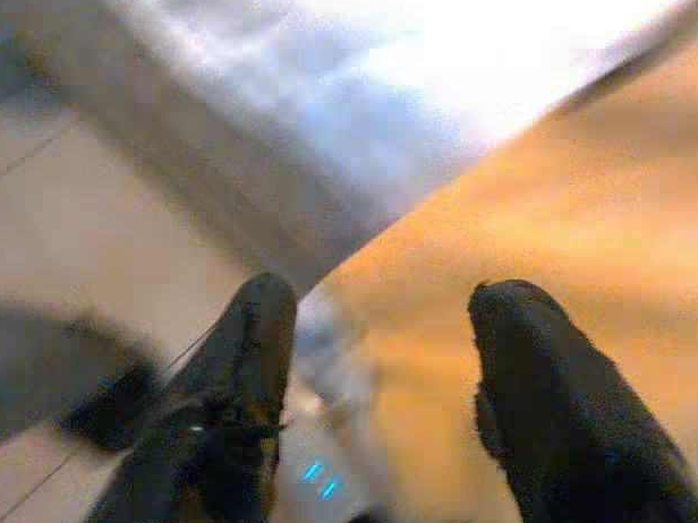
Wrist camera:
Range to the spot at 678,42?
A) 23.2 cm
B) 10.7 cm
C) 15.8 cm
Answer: C
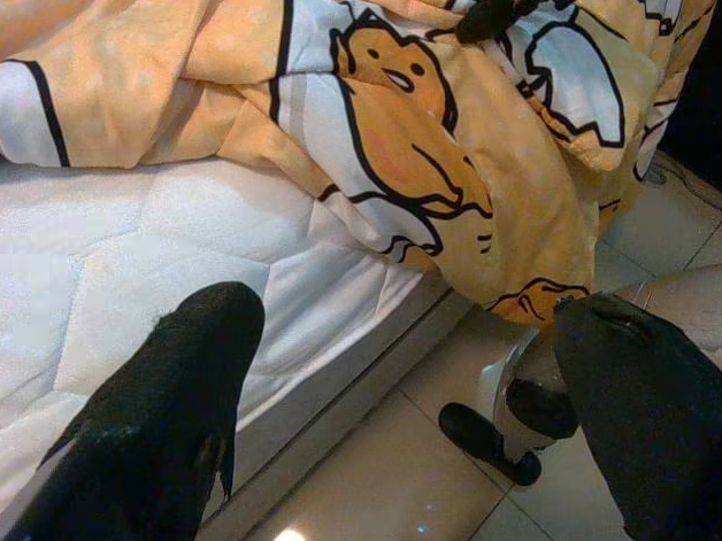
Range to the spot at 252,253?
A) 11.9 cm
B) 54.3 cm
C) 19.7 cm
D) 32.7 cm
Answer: D
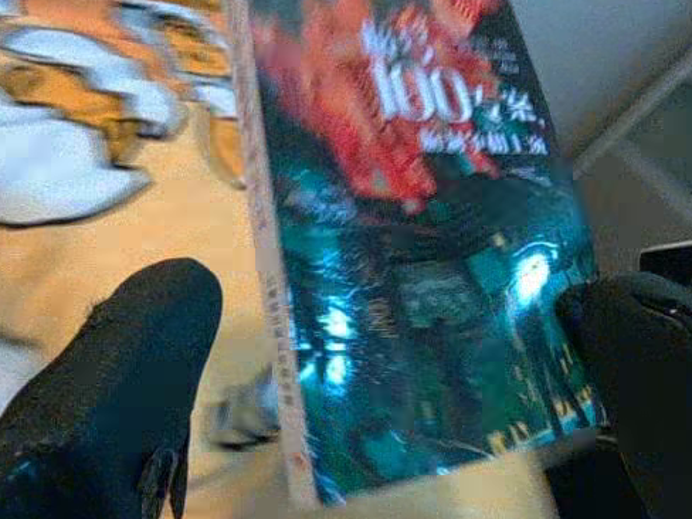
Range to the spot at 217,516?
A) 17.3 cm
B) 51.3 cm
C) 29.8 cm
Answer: C
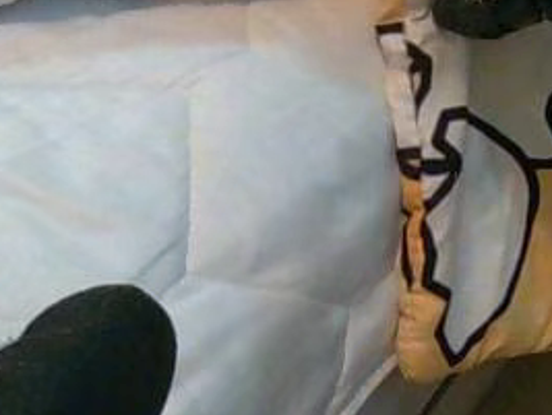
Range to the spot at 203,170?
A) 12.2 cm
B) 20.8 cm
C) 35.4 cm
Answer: C
